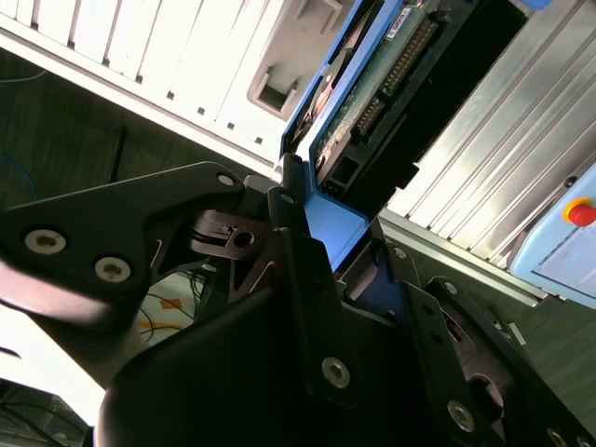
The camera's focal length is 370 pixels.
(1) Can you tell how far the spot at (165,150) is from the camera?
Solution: The spot at (165,150) sits about 134.5 cm away.
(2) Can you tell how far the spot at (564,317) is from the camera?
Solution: The spot at (564,317) sits about 179.8 cm away.
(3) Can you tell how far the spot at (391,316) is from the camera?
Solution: The spot at (391,316) sits about 10.1 cm away.
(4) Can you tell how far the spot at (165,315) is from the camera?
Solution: The spot at (165,315) sits about 156.9 cm away.
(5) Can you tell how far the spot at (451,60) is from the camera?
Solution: The spot at (451,60) sits about 11.0 cm away.
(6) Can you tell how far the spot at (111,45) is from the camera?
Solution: The spot at (111,45) sits about 42.0 cm away.
